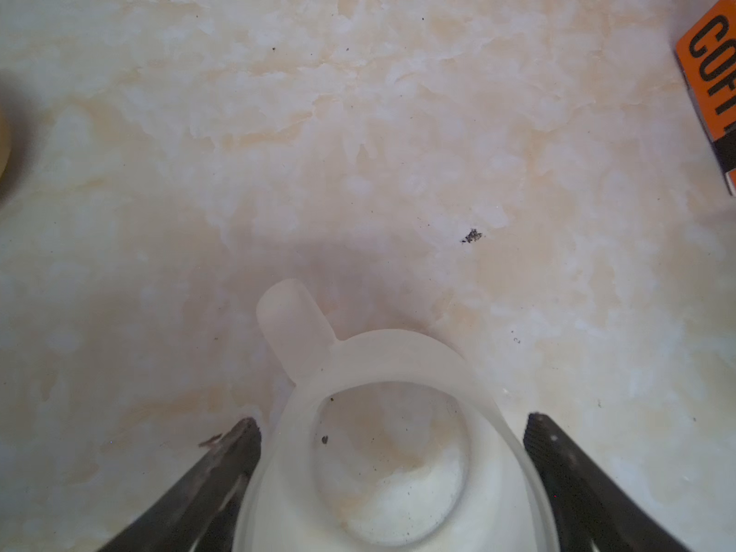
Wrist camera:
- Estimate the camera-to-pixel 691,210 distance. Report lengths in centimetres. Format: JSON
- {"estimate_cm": 17}
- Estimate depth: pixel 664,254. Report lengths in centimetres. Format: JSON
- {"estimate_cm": 17}
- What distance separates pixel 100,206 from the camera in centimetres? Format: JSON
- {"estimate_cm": 19}
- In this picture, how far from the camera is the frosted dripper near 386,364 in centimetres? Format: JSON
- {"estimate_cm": 16}
